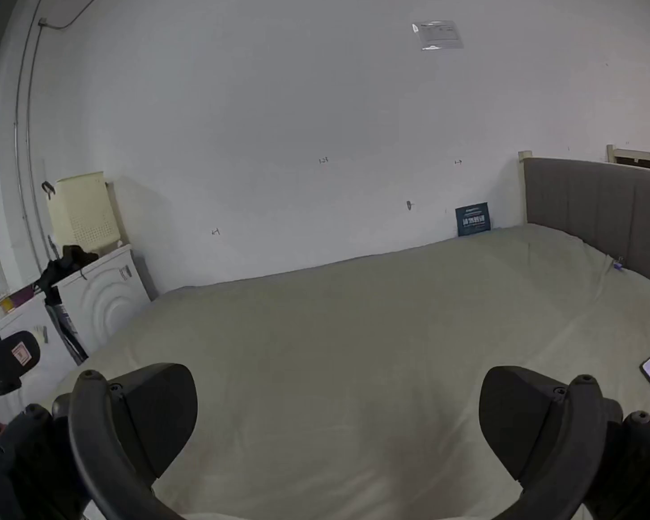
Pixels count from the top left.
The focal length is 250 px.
1. Ranking pixel [423, 114] and pixel [369, 449] by distance from the camera, which comes out farther?
A) pixel [423, 114]
B) pixel [369, 449]
A) pixel [423, 114]
2. Need to know if pixel [364, 350] is further from the camera than pixel [242, 286].
A) No
B) Yes
A) No
3. Work out how far pixel [369, 449] is from pixel [364, 350].
A) 10 inches
B) 6 inches
A) 10 inches
4. I wonder if pixel [345, 431] is further away from the camera than pixel [299, 63].
A) Yes
B) No
B) No
